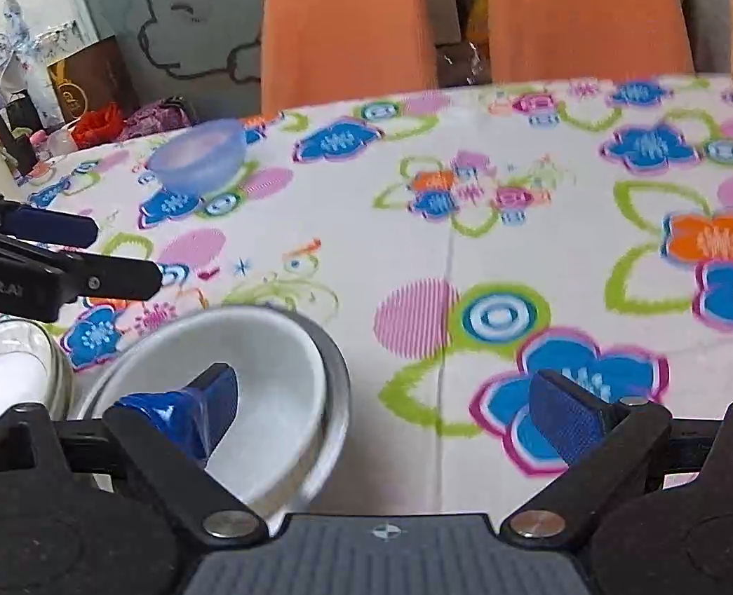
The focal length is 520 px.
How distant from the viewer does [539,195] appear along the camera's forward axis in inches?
13.68

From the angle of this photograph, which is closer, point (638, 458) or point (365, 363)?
point (638, 458)

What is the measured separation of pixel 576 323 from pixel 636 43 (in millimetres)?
766

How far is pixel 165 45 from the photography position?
5.138 ft

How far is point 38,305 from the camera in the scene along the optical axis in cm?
16.1

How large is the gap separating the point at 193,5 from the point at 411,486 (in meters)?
1.696

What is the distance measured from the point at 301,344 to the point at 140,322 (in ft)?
0.644

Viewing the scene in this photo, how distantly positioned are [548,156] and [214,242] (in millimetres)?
273

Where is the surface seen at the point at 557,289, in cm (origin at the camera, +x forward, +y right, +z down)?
(28.0, 10.7, -0.3)

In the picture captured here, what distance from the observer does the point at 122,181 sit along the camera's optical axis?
0.559 meters

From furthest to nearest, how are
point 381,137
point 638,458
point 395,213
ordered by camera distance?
1. point 381,137
2. point 395,213
3. point 638,458

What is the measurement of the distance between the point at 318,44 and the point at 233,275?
2.373 ft

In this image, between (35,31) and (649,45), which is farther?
(35,31)

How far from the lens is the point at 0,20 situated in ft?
5.313

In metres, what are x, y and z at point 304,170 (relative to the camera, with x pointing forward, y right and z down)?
(0.458, -0.056, -0.113)

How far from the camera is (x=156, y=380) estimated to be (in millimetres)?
233

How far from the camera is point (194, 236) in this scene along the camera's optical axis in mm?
419

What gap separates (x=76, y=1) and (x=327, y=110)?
1.650m

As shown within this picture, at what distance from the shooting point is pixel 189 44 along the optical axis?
5.077 feet

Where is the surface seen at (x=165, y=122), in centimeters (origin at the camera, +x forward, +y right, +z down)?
(151.7, -64.7, -54.3)

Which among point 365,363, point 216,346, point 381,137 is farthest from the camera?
point 381,137

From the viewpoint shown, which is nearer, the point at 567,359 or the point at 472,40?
the point at 567,359

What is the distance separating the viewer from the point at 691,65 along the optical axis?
0.734 metres
